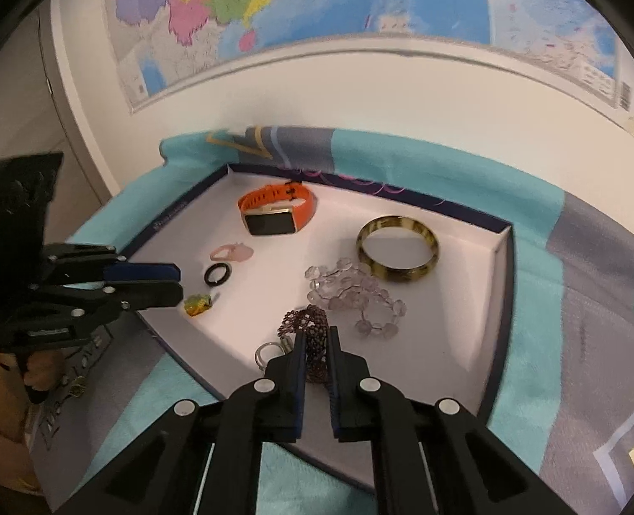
<question>Estimate how far from the lens the spot at pixel (x=126, y=441) is. Roughly is fine.</question>
<answer>10 centimetres.</answer>
<question>depth from camera for the spot at pixel (x=171, y=411)
Roughly is fine.</question>
<answer>6 centimetres.</answer>
<question>Guess how far the spot at pixel (x=474, y=197) is from the lens. Roughly is fine.</question>
<answer>21 centimetres.</answer>
<question>Estimate how far from the lens the spot at pixel (x=282, y=57) is. Roughly is fine.</question>
<answer>23 centimetres.</answer>
<question>what is distance of the spot at pixel (x=436, y=332) to the camera
Roughly is fine.</question>
<answer>14 centimetres.</answer>
<question>camera to the spot at pixel (x=369, y=81) distance pls
Roughly is fine.</question>
<answer>21 centimetres.</answer>
<question>Give an estimate of the distance between the spot at pixel (x=171, y=411) and the spot at pixel (x=246, y=469). Roughly is fine.</question>
<answer>3 centimetres.</answer>
